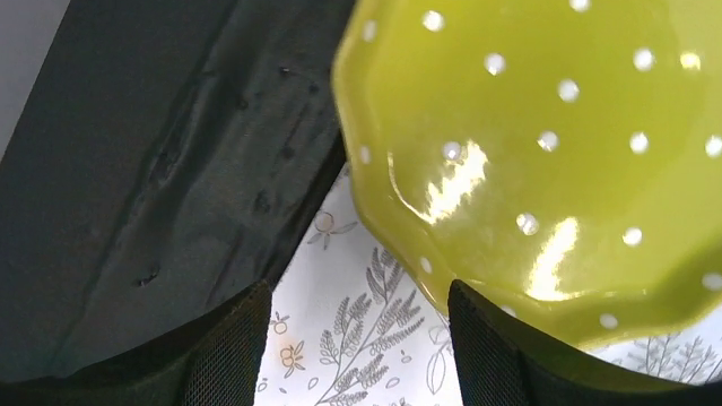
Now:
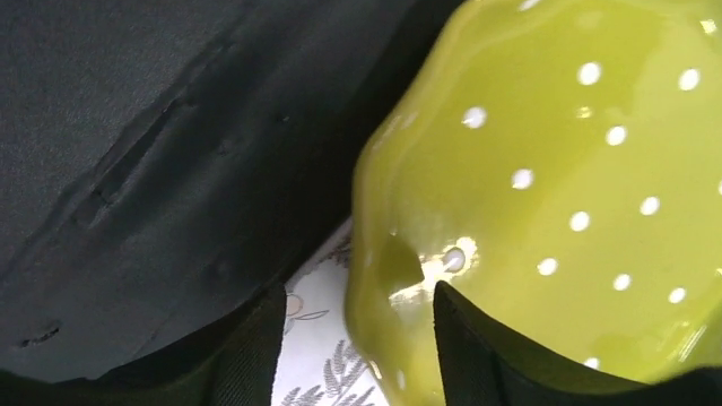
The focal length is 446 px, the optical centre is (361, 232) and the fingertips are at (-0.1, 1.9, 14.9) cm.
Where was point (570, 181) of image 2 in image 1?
[546, 54]
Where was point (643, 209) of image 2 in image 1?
[637, 61]
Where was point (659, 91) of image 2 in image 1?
out of view
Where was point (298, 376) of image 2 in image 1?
[345, 285]
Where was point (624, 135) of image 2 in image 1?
out of view
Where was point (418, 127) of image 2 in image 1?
[382, 38]
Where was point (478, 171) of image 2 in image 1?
[452, 66]
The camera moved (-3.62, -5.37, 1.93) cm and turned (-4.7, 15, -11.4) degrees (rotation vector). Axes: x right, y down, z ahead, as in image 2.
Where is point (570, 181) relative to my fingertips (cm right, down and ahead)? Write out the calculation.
Match in image 1: (546, 54)
Lens distortion: small
Without the rotation = (546, 54) rotated by (4.7, -15, 11.4) degrees = (457, 54)
Parallax in y = 54 − 181 = -127 px
Pixels from centre = 54 − 232 = -178 px
Depth = (focal length × move down − pixels from centre × move ahead) ÷ parallax = (446 × (-5.37) − (-178) × 1.93) ÷ (-127) = (-2395.02 − (-343.54)) ÷ (-127) = -2051.48 ÷ (-127) = 16.2 cm
Right of the camera = (x − centre x) × depth ÷ focal length = (570 − 361) × 16.2 ÷ 446 = 7.6 cm
Down from the camera = (y − centre y) × depth ÷ focal length = (181 − 232) × 16.2 ÷ 446 = -1.9 cm
From the fingertips = (right, down, depth) − fingertips = (7.6, -1.9, 16.2) − (-0.1, 1.9, 14.9) = (7.7, -3.8, 1.3) cm
Is that point where the fingertips would close? no
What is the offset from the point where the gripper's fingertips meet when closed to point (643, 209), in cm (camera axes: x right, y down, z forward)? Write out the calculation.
Match in image 1: (637, 61)
Lens distortion: small
Without the rotation = (637, 61) rotated by (4.7, -15, 11.4) degrees = (529, 84)
Parallax in y = 84 − 209 = -125 px
Pixels from centre = 84 − 232 = -148 px
Depth = (focal length × move down − pixels from centre × move ahead) ÷ parallax = (446 × (-5.37) − (-148) × 1.93) ÷ (-125) = (-2395.02 − (-285.64)) ÷ (-125) = -2109.38 ÷ (-125) = 16.9 cm
Right of the camera = (x − centre x) × depth ÷ focal length = (643 − 361) × 16.9 ÷ 446 = 10.7 cm
Down from the camera = (y − centre y) × depth ÷ focal length = (209 − 232) × 16.9 ÷ 446 = -0.9 cm
From the fingertips = (right, down, depth) − fingertips = (10.7, -0.9, 16.9) − (-0.1, 1.9, 14.9) = (10.8, -2.8, 2.0) cm
Is that point where the fingertips would close? no
